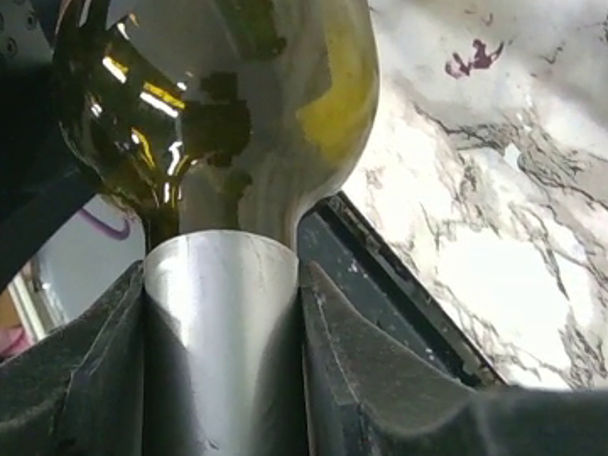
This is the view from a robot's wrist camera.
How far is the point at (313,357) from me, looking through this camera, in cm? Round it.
roughly 10 centimeters

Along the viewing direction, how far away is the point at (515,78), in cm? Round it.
roughly 21 centimeters

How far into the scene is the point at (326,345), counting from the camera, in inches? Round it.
roughly 4 inches

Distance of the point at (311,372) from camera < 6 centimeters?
no

